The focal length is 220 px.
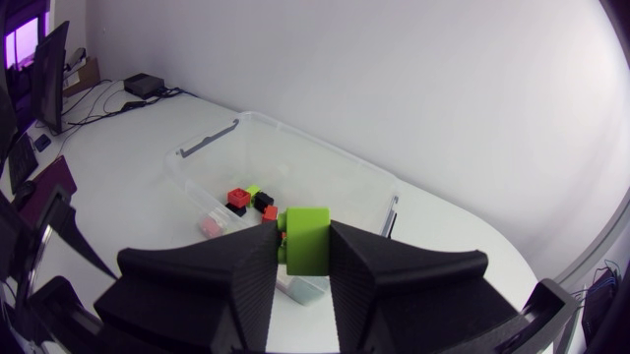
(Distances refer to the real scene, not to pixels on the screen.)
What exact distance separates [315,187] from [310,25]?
411 mm

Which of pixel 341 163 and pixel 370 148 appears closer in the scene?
pixel 341 163

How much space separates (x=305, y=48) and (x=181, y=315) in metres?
0.602

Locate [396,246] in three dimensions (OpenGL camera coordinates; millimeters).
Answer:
(27, -24, -60)

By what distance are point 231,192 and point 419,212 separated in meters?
0.441

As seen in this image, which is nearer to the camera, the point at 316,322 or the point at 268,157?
the point at 316,322

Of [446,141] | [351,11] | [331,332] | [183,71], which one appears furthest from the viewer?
[183,71]

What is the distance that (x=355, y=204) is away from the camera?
0.340 meters

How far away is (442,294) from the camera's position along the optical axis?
0.123 feet

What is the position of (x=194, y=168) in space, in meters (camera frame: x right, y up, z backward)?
(-0.165, -0.004, -0.303)

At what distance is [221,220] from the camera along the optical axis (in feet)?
0.693

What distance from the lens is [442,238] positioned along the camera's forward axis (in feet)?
1.460

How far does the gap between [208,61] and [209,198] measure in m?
0.664

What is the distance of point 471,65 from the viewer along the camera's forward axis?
1.213 ft

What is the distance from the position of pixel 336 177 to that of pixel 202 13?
2.358 ft

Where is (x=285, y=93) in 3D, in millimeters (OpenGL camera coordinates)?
(-59, 209, -628)

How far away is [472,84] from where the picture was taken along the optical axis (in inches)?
15.38

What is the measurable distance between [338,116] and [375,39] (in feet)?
0.764

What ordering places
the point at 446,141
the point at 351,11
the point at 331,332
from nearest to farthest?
the point at 331,332, the point at 351,11, the point at 446,141

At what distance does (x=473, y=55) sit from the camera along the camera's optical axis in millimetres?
354

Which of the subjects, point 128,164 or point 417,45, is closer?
point 417,45

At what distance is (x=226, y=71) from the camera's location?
0.673 meters

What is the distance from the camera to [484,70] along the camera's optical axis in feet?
1.170
